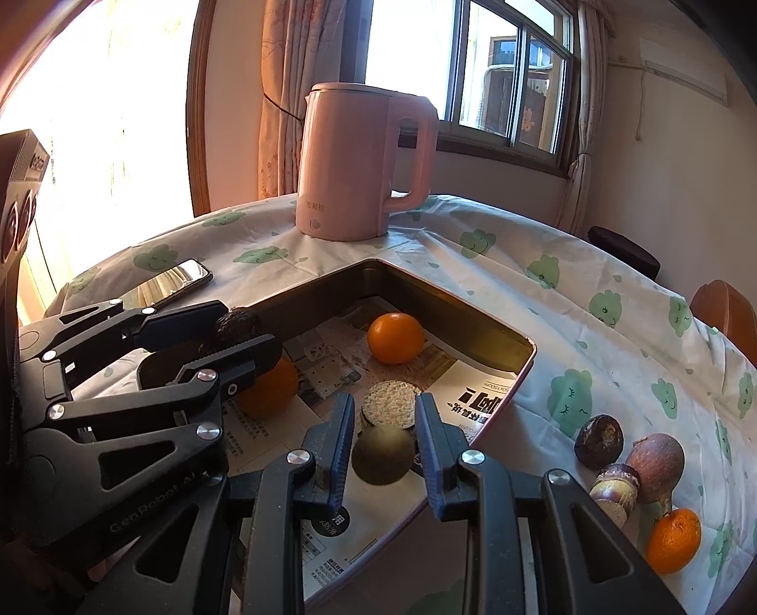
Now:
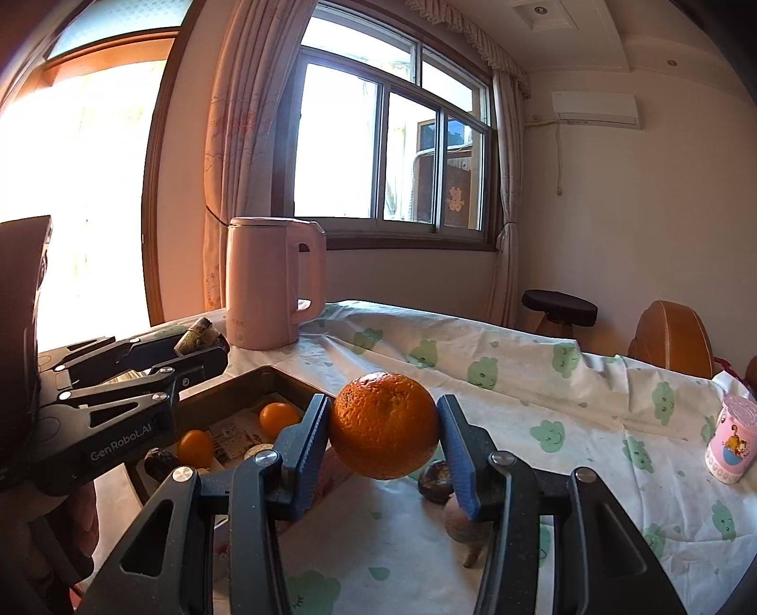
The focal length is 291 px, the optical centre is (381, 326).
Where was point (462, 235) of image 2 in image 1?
[536, 155]
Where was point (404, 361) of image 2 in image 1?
[525, 275]
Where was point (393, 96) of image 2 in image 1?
[473, 4]
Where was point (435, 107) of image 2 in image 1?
[517, 23]
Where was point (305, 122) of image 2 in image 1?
[377, 18]
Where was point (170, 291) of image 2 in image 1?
[218, 184]
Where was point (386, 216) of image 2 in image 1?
[461, 122]
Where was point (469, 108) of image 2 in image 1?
[551, 32]
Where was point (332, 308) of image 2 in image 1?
[431, 201]
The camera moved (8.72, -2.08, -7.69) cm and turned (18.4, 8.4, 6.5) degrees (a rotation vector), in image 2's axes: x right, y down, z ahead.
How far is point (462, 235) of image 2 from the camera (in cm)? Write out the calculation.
In image 1: (536, 155)
Lens distortion: too large to triangulate
Estimated depth ≈ 202.0 cm
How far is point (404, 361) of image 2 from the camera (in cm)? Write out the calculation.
In image 1: (525, 275)
Lens distortion: too large to triangulate
Estimated depth ≈ 41.8 cm
